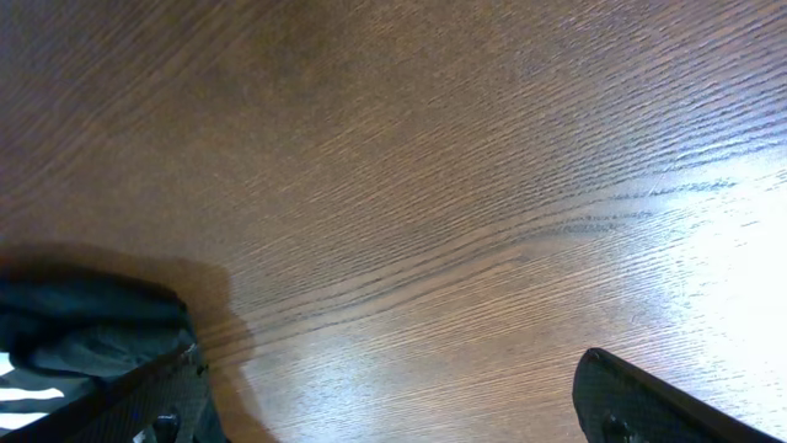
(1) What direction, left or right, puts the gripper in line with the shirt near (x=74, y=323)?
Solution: left
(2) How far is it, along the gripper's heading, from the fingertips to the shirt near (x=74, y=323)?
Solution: 15.8 cm
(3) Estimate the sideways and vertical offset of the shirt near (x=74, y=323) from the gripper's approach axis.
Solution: left: 23.2 cm; down: 11.7 cm
